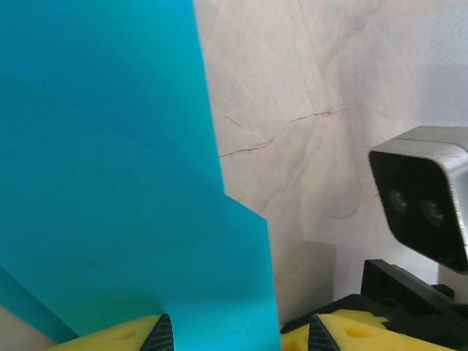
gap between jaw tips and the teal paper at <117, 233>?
Close to 4.1 cm.
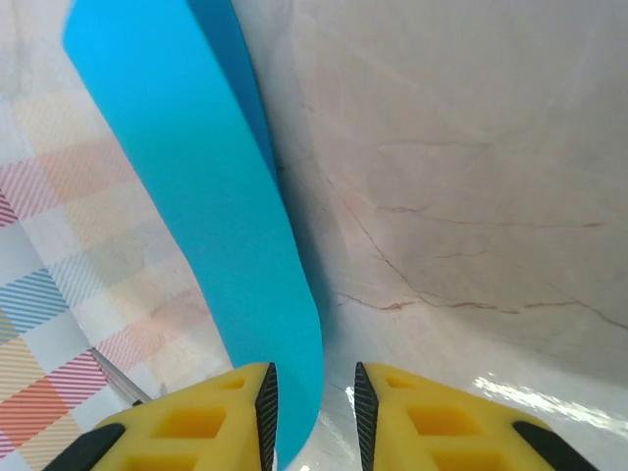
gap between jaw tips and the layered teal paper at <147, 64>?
Close to 11.8 cm.
